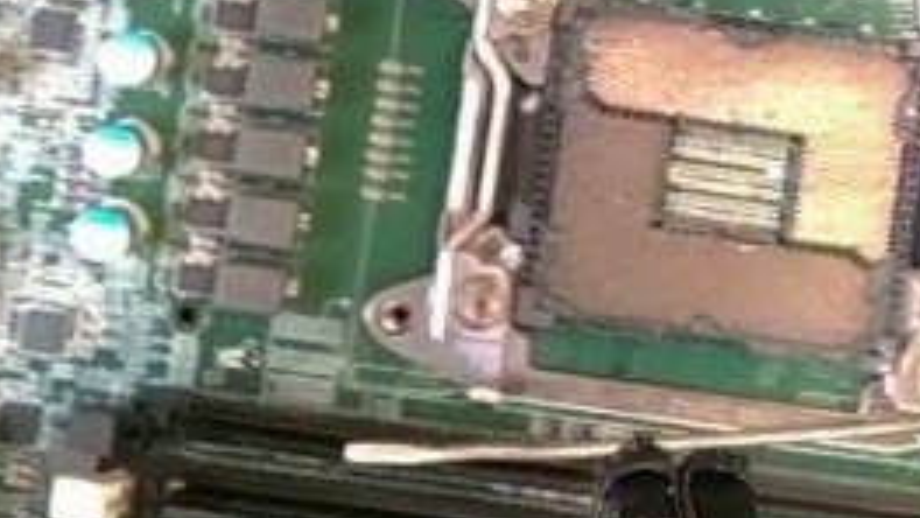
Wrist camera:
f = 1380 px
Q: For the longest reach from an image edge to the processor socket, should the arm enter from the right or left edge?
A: left
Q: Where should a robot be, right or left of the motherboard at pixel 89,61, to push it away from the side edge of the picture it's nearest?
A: left
